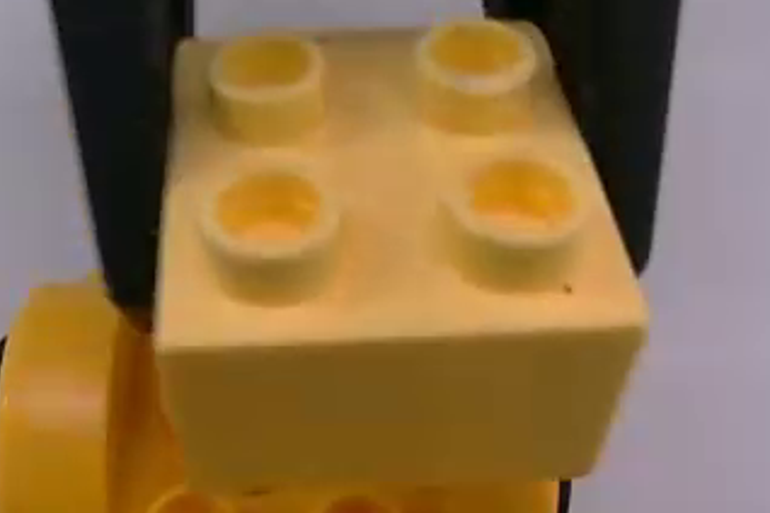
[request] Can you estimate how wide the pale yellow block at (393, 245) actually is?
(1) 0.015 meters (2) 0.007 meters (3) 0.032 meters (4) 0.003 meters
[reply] 3
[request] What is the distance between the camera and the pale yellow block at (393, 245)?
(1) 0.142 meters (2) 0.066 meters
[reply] 2
